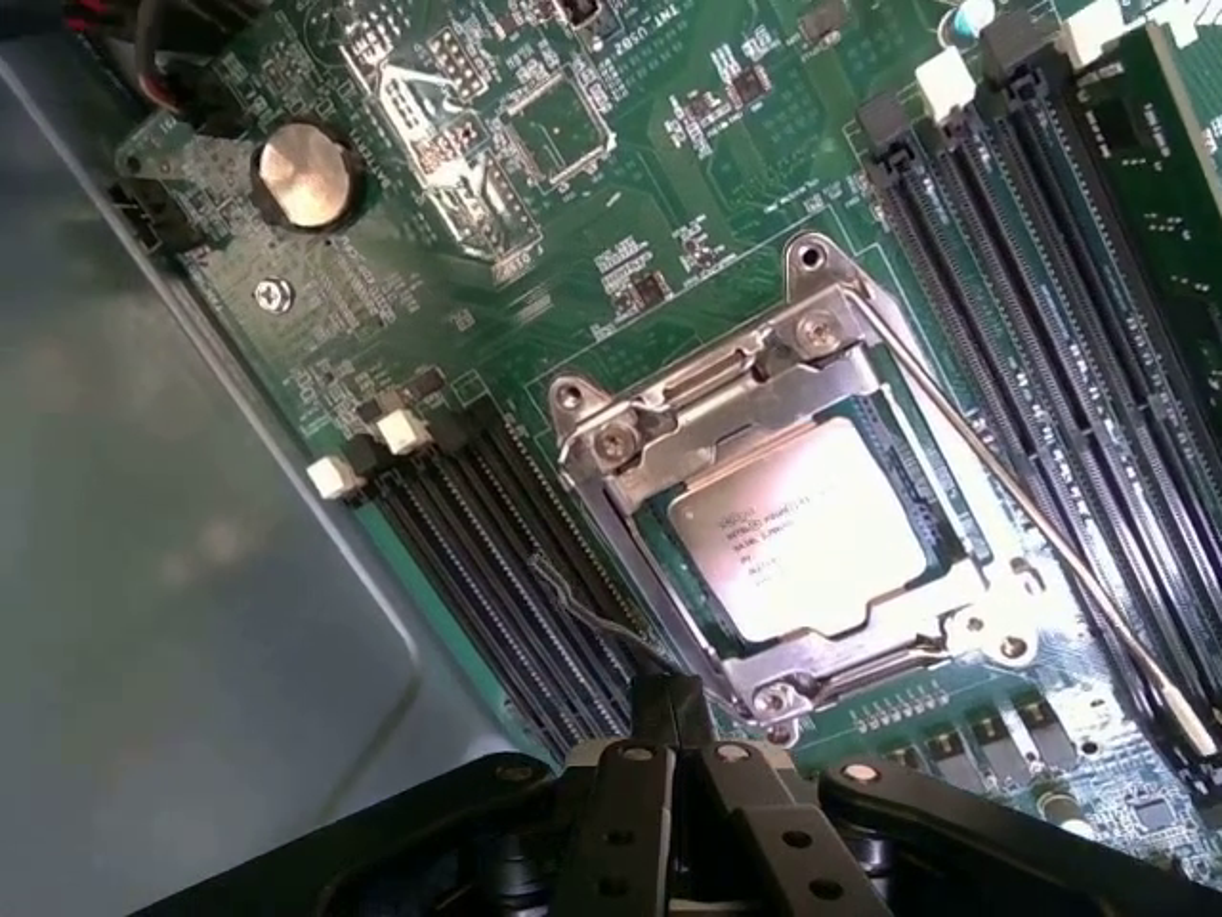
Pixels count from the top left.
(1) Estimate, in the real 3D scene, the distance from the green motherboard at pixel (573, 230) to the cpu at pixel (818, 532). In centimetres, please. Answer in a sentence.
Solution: The segment joining the green motherboard and the cpu has a length of 8 centimetres.
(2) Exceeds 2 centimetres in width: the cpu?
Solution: yes
